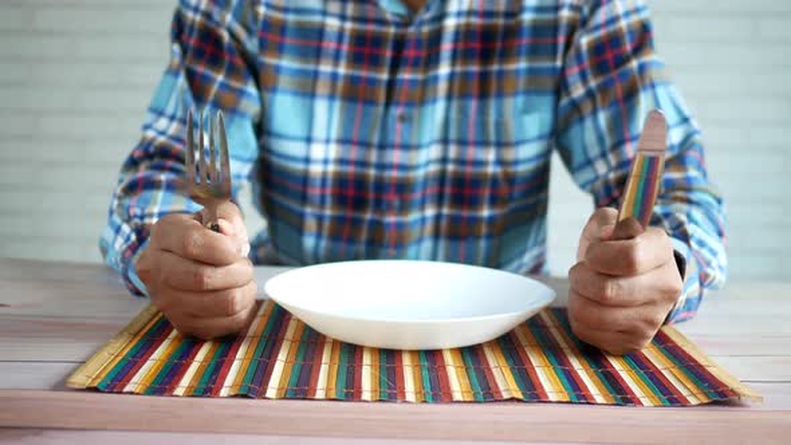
**Question:** What size is the white plate at column 409, row 303 along its longest edge?
**Answer:** 0.23 m

**Question:** What is the longest measurement of the colorful woven mat?
**Answer:** 0.48 m

**Question:** Is it the white plate at column 409, row 303 or the colorful woven mat that's farther from the camera?
**Answer:** the white plate

